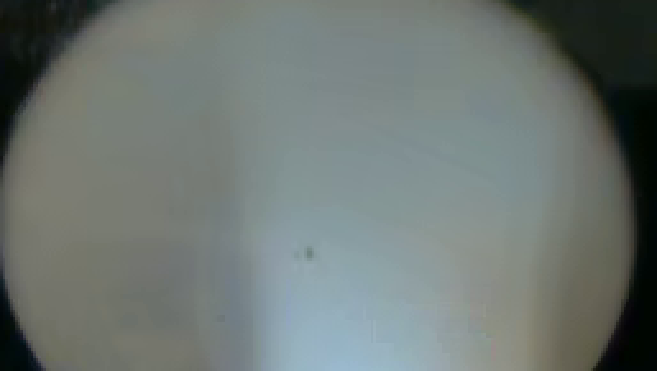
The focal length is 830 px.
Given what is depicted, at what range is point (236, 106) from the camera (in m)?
0.067

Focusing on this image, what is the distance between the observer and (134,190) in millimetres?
69

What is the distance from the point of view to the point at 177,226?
0.070 meters

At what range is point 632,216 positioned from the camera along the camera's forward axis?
0.231ft

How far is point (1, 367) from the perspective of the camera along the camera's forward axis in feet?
0.252

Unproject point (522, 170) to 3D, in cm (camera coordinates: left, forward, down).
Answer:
(-1.6, 6.8, -0.1)

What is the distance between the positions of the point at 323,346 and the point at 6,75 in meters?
0.035

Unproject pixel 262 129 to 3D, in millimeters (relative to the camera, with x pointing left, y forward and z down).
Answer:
(5, 68, -4)

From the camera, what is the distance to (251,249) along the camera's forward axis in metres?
0.071

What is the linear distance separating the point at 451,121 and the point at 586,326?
23 mm

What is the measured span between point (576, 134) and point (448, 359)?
0.023 m

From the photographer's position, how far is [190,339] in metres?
0.074

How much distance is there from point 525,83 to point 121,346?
42 mm

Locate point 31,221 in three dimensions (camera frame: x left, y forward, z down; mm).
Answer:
(25, 71, 3)

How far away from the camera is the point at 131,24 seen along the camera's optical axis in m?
0.066

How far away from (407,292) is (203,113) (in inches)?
0.91

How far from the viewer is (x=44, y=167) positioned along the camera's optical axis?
0.069 meters
